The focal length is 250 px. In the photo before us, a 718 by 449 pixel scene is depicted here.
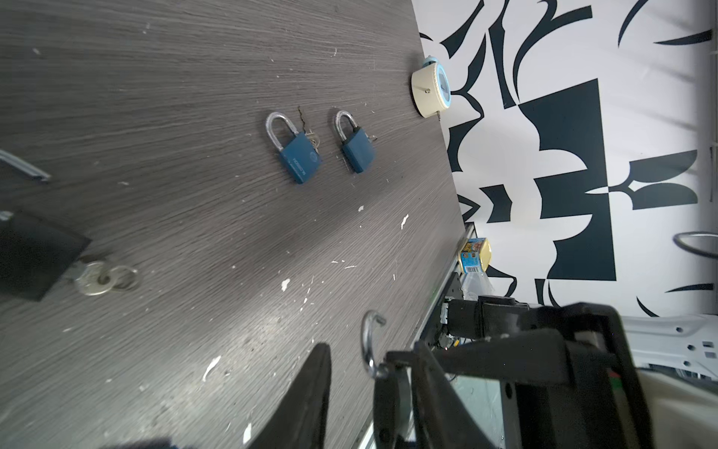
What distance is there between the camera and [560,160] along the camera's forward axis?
1.837 feet

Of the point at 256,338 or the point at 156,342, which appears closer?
the point at 156,342

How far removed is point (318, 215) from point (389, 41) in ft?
1.14

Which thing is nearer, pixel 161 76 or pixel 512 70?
pixel 161 76

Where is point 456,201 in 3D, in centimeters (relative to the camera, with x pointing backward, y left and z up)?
(-63.2, -22.2, 3.1)

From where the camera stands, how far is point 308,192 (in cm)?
26.4

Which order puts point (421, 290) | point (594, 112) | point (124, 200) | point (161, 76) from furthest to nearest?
point (594, 112), point (421, 290), point (161, 76), point (124, 200)

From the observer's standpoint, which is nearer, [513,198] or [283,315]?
[283,315]

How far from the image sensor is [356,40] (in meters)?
0.36

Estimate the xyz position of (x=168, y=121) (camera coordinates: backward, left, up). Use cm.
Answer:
(-17.3, 13.9, 6.0)

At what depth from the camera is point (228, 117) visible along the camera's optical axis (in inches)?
8.10

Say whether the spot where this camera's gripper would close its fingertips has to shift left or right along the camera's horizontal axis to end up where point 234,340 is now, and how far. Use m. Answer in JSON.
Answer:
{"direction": "left", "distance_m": 0.102}

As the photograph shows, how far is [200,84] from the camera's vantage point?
0.629 feet

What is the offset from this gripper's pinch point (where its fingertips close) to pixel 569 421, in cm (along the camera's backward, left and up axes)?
(-0.8, -8.2, -2.8)

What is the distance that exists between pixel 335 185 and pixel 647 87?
0.60 metres

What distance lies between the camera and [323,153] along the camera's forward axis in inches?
11.32

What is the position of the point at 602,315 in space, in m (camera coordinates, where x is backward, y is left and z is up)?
(-0.113, -0.106, -0.043)

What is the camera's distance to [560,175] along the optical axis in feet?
1.87

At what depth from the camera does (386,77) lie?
1.374ft

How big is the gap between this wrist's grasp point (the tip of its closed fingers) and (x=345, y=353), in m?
0.21

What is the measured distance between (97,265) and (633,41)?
0.76 meters

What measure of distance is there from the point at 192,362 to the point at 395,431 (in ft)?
0.47

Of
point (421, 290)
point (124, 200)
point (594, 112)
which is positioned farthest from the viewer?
point (594, 112)

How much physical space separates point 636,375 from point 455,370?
2.81 inches

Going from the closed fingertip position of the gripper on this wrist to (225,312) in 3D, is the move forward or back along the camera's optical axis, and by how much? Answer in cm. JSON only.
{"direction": "forward", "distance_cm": 9.5}

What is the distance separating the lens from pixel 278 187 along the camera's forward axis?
0.24 meters

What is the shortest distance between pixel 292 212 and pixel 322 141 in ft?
0.30
